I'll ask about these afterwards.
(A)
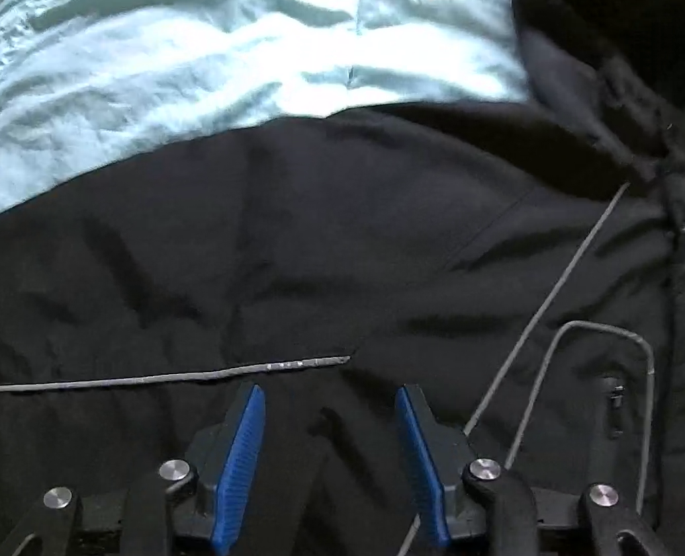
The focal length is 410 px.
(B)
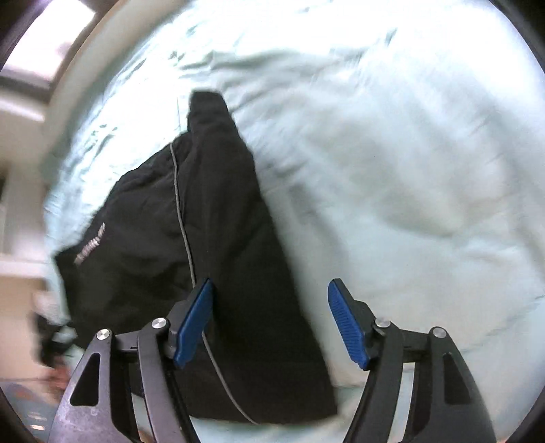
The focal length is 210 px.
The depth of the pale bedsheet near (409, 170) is 5.6 inches.
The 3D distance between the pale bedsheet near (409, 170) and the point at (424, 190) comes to 0.8 inches.
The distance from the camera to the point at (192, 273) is 6.0 inches.
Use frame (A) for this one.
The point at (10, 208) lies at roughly 7.9 inches from the camera.
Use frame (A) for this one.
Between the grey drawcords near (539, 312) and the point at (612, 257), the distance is 2.5 inches.
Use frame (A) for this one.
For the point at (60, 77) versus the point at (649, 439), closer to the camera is the point at (649, 439).
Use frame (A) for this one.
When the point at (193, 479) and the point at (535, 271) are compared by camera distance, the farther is the point at (535, 271).
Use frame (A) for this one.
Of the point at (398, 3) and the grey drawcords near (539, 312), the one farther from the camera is the point at (398, 3).
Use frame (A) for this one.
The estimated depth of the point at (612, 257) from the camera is 7.6 inches.
